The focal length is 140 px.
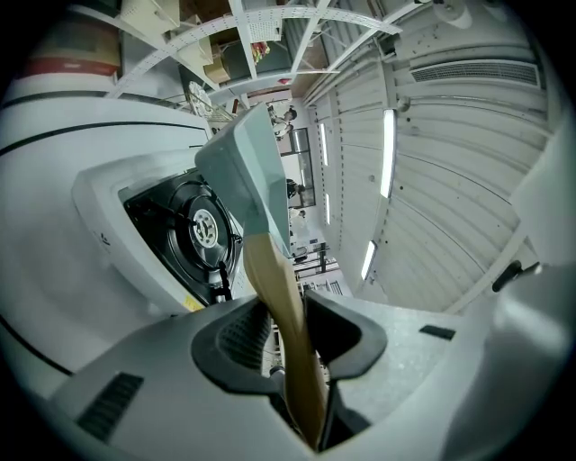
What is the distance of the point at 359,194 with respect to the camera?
10.192 ft

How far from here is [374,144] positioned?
2056mm

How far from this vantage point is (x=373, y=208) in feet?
8.77

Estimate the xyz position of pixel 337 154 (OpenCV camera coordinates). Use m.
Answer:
(1.407, -2.098, 3.451)

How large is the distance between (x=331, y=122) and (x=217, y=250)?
420.2cm

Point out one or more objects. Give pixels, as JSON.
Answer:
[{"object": "wooden handle", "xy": [274, 279]}]

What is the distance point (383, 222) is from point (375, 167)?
3.585ft

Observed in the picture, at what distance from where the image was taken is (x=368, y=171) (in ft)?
8.29

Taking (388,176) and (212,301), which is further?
(388,176)

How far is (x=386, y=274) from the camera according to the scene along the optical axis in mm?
2492

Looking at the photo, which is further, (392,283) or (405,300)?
(392,283)

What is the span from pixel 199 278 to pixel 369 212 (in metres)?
3.40

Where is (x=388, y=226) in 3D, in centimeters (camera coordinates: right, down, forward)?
(191.8, -3.9, 226.9)

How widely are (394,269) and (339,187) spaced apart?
2777mm

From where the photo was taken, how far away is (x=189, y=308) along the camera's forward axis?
5.61 inches

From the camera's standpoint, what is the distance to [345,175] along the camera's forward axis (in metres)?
3.58

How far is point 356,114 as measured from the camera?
7.217 feet

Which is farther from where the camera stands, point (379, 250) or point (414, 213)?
point (379, 250)
